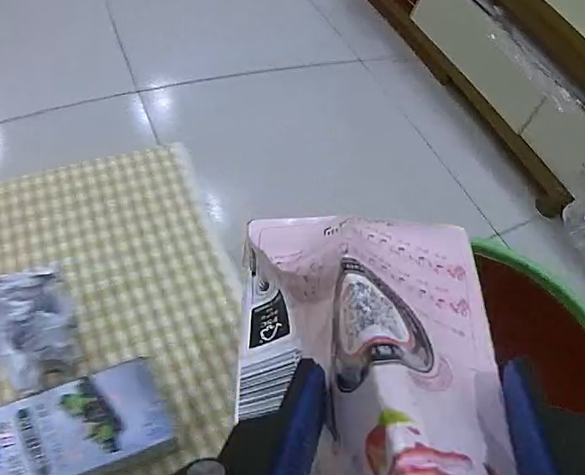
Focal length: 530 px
For this image, determine the depth of point (379, 21). Answer in millimetres. Just the number.
1454
Figure out whether point (68, 169) or point (539, 13) is nearer the camera.
point (68, 169)
camera to point (290, 18) longer than camera to point (271, 159)?
Yes
does point (422, 143) sit further than 700 mm away from the lens
Yes
the camera and point (438, 431) less than 200 mm apart?
Yes
